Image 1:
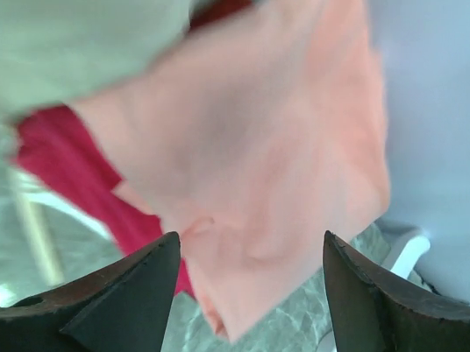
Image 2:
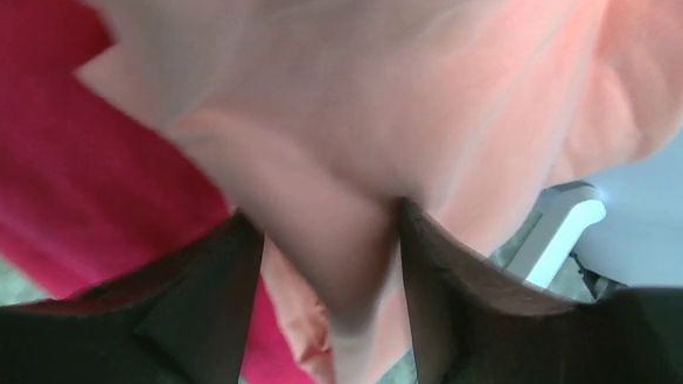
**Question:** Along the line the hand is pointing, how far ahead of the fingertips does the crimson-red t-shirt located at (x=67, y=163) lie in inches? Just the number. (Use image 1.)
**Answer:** 2.5

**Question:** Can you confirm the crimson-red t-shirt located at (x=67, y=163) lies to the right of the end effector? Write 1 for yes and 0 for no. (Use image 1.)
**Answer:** 0

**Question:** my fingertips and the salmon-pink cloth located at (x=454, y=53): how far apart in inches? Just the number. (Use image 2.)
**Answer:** 2.5

